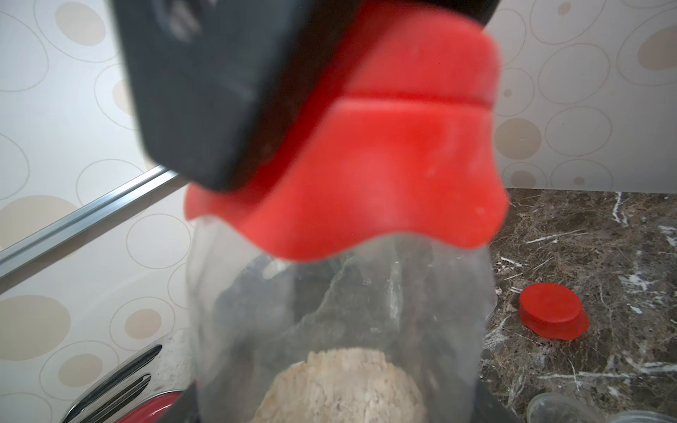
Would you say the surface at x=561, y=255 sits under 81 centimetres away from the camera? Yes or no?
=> Yes
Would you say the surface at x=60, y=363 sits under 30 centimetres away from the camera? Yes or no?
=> No
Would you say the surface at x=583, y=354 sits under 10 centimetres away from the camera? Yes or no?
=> No
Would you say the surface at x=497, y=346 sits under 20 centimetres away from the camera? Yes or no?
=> No
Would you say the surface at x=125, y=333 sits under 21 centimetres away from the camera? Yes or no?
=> No
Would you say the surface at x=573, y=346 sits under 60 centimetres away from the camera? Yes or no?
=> Yes
